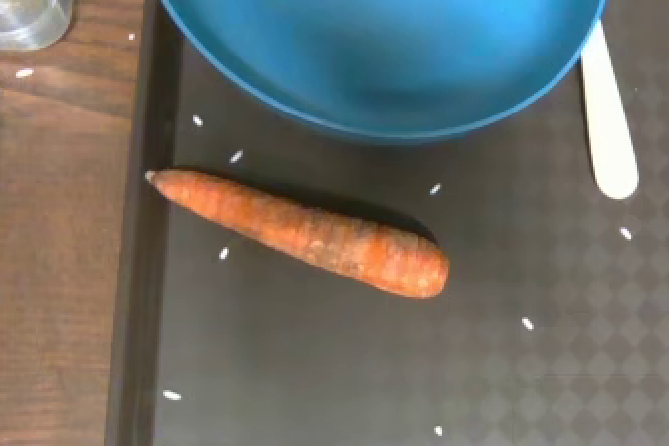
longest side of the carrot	131 mm
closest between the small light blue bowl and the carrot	The carrot
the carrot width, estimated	21 mm
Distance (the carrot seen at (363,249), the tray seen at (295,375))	62 mm
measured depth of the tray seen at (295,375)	278 mm
